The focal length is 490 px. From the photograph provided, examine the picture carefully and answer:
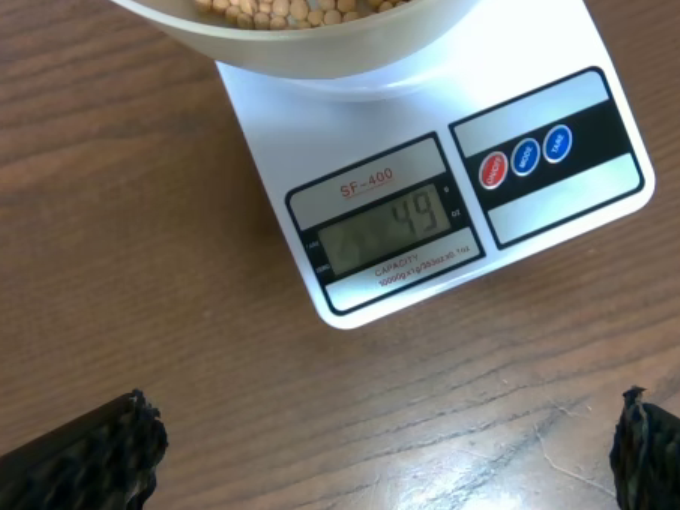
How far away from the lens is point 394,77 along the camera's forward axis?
194mm

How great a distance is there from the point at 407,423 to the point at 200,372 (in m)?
0.094

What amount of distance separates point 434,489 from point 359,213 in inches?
4.79

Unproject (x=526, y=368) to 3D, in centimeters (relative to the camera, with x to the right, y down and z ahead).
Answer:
(8.0, 4.9, 20.3)

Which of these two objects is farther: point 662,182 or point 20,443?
point 20,443

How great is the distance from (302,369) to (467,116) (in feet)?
0.421

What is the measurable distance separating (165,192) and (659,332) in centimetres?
22.8

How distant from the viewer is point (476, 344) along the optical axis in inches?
8.13

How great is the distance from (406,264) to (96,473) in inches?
5.35

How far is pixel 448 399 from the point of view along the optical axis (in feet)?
0.677

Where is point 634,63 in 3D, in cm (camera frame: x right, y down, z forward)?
(13.3, -8.7, 20.7)

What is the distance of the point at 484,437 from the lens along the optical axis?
203mm

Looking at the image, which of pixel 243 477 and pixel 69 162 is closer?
pixel 243 477

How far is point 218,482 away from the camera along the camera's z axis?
0.217 m

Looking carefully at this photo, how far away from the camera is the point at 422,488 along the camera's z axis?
0.672 ft

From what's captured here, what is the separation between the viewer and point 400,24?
0.124 metres

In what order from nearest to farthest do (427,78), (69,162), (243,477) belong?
(427,78), (243,477), (69,162)

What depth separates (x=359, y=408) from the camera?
0.693ft

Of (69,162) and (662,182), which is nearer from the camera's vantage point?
(662,182)

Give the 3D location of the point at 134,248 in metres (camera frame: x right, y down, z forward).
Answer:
(-0.092, -0.003, 0.231)

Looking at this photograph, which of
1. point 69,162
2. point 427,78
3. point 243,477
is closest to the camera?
point 427,78

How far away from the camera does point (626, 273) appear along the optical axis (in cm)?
20.0

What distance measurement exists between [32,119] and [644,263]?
288 mm
